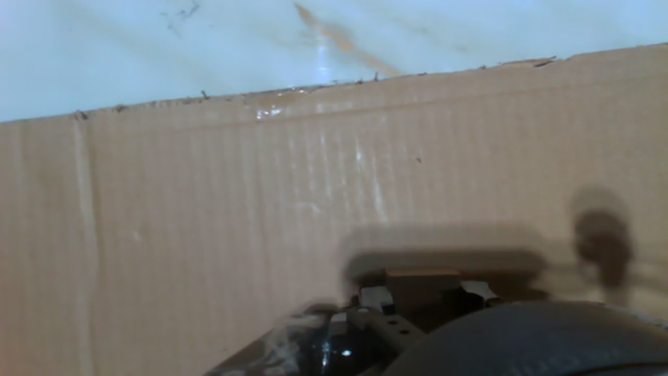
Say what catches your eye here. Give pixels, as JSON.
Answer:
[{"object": "small block", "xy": [423, 278]}]

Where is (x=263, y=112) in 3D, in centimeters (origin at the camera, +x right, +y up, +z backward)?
(-3.8, 3.9, -23.3)

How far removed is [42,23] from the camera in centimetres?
23.7

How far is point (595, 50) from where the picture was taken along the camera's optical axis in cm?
23.7

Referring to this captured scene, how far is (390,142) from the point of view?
233 mm

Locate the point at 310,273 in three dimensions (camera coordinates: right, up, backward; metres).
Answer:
(-0.015, -0.040, -0.230)

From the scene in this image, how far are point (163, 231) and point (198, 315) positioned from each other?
44 millimetres

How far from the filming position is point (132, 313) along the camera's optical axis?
228 mm

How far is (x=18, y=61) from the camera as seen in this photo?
23.6cm

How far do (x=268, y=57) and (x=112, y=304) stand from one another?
142mm

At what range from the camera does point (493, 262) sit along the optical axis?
23.1 cm

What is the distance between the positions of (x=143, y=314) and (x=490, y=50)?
21.4cm

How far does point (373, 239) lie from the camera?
231 millimetres

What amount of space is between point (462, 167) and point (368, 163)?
4.6 cm

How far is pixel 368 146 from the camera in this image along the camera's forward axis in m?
0.233
